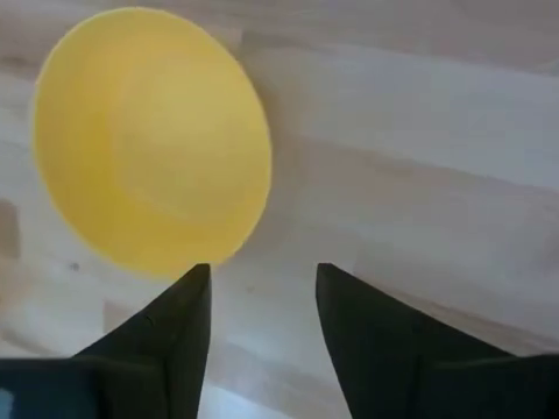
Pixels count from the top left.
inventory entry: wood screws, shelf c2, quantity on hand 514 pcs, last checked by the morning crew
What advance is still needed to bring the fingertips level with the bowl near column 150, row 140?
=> 0.116 meters
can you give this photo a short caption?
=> gripper reaching toward a yellow bowl
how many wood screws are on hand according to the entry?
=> the entry lists 514 pcs of wood screws on hand.
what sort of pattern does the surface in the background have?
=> it has pale wood planks with soft streaks of lighter and darker tones.
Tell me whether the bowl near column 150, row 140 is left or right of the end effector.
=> left
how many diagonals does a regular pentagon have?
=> five diagonals
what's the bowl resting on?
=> a light wooden surface
